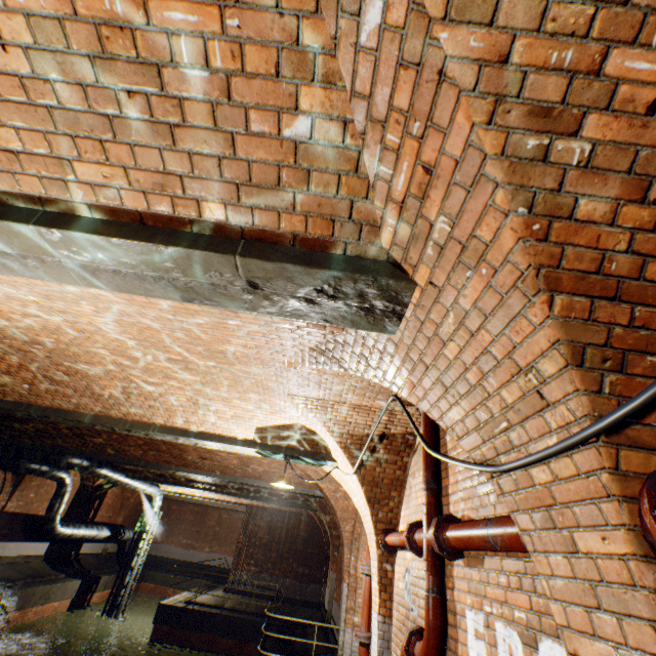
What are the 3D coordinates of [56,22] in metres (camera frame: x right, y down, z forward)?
(-1.15, -1.30, 1.39)

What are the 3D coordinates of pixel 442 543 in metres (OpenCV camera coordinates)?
(1.08, 2.03, 3.09)

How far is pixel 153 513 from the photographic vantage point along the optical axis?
18.1 meters

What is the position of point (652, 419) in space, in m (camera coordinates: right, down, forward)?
(1.27, 0.36, 1.28)

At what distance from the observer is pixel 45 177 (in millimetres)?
1887

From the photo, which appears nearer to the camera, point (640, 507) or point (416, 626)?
point (640, 507)

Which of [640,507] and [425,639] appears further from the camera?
[425,639]

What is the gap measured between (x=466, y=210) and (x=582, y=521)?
140cm

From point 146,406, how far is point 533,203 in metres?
6.35

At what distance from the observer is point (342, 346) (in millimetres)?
3043

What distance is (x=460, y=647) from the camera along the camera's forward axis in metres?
2.84

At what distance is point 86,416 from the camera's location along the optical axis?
245 inches

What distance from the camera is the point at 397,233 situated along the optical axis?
178 cm

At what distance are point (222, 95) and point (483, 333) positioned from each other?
1.68 metres

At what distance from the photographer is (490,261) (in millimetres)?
1445

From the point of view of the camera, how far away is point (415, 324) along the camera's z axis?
2.11 metres

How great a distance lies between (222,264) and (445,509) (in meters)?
3.47

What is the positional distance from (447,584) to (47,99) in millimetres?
4795

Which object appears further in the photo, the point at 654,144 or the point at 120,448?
the point at 120,448

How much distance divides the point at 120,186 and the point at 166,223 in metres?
0.29

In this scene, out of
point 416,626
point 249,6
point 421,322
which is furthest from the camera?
point 416,626

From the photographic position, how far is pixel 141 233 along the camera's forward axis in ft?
6.48

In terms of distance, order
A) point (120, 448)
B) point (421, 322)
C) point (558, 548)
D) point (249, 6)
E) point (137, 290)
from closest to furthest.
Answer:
point (249, 6)
point (558, 548)
point (421, 322)
point (137, 290)
point (120, 448)
